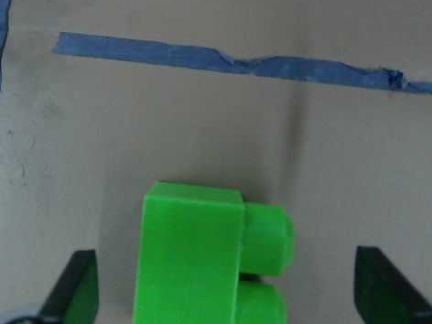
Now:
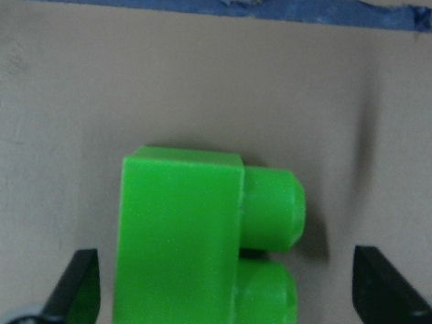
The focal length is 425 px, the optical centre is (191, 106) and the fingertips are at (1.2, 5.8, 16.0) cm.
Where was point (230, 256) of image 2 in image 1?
[231, 279]
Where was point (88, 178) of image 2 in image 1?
[109, 208]
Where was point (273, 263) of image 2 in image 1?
[266, 285]
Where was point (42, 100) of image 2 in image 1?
[71, 140]
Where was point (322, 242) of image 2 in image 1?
[308, 269]
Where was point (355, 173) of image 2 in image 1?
[337, 209]
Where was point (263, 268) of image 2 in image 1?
[258, 290]
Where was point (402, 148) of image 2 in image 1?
[377, 189]
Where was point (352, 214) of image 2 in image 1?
[334, 245]
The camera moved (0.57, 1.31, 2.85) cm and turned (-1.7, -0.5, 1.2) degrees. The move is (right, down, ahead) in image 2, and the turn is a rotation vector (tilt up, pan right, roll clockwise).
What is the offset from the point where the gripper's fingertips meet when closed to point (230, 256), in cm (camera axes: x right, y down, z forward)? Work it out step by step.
Same point in image 1: (231, 279)
Lens distortion: small
Without the rotation = (231, 279) rotated by (1.7, 0.5, -1.2) degrees = (238, 264)
Disparity in x = 238 - 230 = 8 px, too small to triangulate
Depth by eye ≈ 12.8 cm
Right of the camera = (x - centre x) * depth / focal length = (230 - 191) * 12.8 / 425 = 1.2 cm
Down from the camera = (y - centre y) * depth / focal length = (256 - 106) * 12.8 / 425 = 4.5 cm
Offset = (right, down, depth) - fingertips = (1.2, 4.5, 12.8) - (1.2, 5.8, 16.0) = (0.0, -1.3, -3.2) cm
Would the fingertips close on that exact spot? maybe
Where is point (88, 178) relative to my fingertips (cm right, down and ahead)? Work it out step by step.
Same point in image 1: (109, 208)
Lens distortion: small
Without the rotation = (109, 208) rotated by (1.7, 0.5, -1.2) degrees = (115, 196)
Disparity in x = 115 - 88 = 27 px
Pixels from centre = 115 - 191 = -76 px
Depth = (focal length * move right - pixels from centre * move ahead) / disparity = (425 * 0.57 - (-76) * 2.85) / 27 = (242.25 - (-216.6)) / 27 = 458.85 / 27 = 17.0 cm
Right of the camera = (x - centre x) * depth / focal length = (88 - 191) * 17.0 / 425 = -4.1 cm
Down from the camera = (y - centre y) * depth / focal length = (178 - 106) * 17.0 / 425 = 2.9 cm
Offset = (right, down, depth) - fingertips = (-4.1, 2.9, 17.0) - (1.2, 5.8, 16.0) = (-5.3, -2.9, 1.0) cm
Would the fingertips close on that exact spot? no
